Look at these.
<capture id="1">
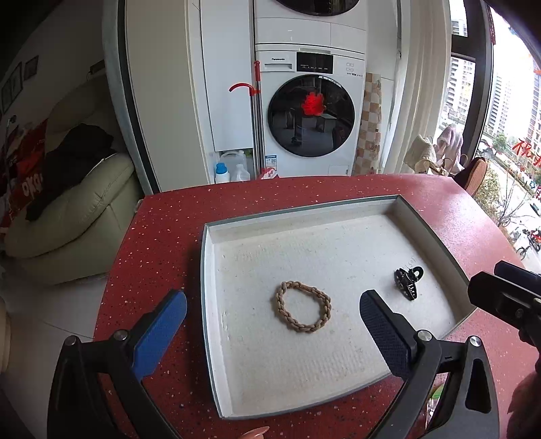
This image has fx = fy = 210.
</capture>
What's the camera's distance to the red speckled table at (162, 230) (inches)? 11.6
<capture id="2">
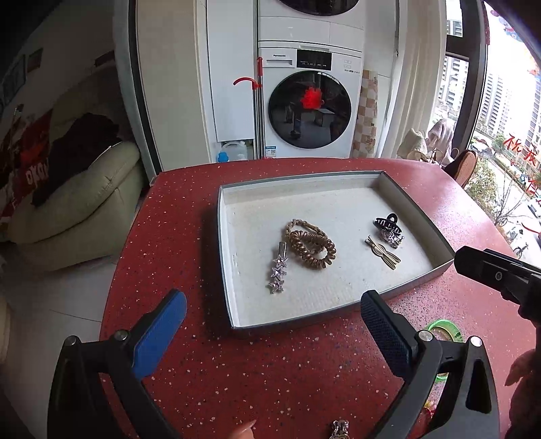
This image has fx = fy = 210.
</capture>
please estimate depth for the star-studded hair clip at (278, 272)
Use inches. 8.9
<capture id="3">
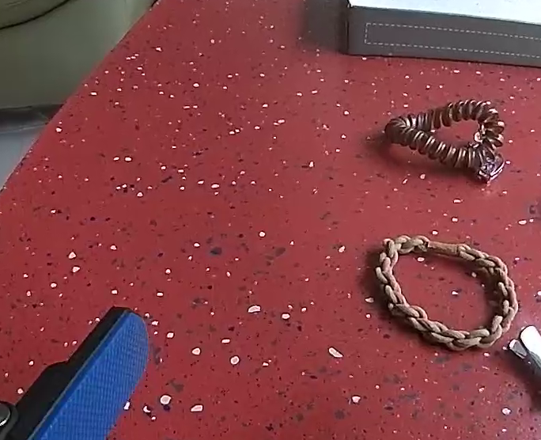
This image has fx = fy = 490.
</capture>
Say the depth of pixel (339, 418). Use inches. 6.2
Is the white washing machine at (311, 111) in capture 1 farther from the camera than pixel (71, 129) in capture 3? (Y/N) Y
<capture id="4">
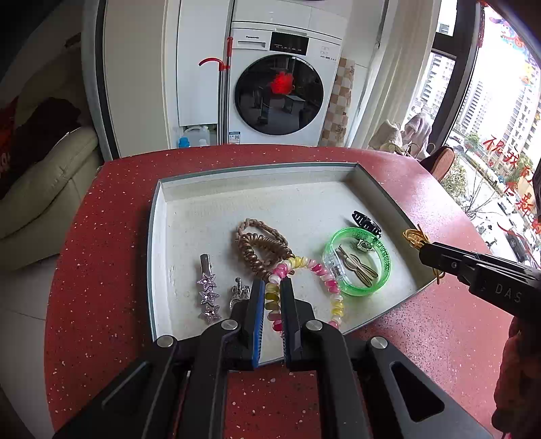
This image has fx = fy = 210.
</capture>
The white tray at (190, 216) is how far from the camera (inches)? 9.1
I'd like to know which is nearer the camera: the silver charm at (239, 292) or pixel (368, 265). silver charm at (239, 292)
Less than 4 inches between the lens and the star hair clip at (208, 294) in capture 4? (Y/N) N
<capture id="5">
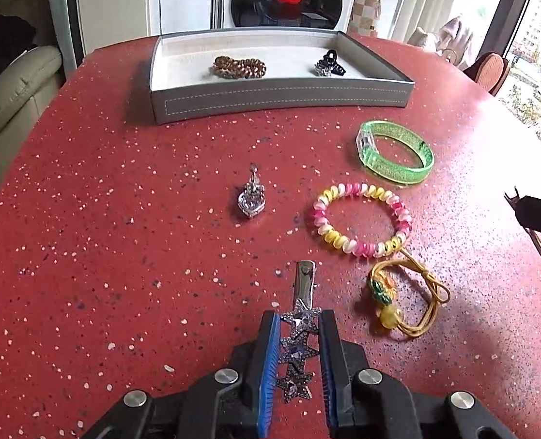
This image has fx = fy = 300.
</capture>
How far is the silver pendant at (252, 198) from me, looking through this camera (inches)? 7.9
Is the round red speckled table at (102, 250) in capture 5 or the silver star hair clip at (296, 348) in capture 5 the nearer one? silver star hair clip
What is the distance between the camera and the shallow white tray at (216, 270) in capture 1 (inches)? 9.3
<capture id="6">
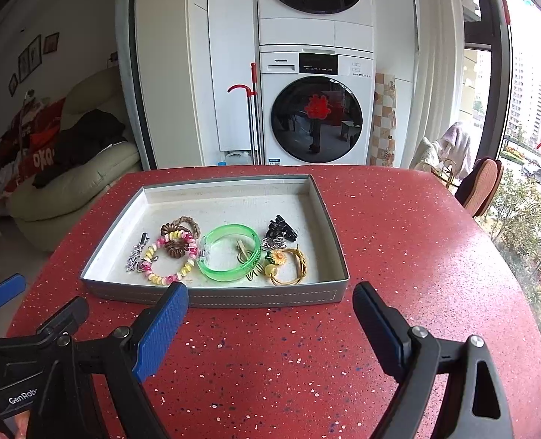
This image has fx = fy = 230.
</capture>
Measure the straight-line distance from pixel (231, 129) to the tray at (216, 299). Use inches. 47.0
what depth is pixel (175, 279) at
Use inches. 9.0
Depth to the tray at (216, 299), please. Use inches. 7.8
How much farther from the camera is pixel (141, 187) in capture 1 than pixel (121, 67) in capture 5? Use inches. 22.3
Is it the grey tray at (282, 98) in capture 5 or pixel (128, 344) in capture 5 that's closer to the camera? pixel (128, 344) in capture 5
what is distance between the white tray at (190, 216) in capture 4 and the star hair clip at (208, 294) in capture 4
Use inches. 4.1
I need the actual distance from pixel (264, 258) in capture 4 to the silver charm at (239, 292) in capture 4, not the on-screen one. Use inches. 1.7
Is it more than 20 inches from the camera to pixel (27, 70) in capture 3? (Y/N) Y
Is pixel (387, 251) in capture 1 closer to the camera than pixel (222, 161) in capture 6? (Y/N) Y
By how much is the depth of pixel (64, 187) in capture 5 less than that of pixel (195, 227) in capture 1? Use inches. 3.3
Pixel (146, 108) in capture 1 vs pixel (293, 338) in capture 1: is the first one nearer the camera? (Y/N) N
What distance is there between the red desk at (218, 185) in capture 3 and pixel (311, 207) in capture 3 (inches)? 1.9
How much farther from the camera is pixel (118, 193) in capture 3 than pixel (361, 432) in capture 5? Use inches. 7.2
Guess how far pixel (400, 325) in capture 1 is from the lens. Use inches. 2.8
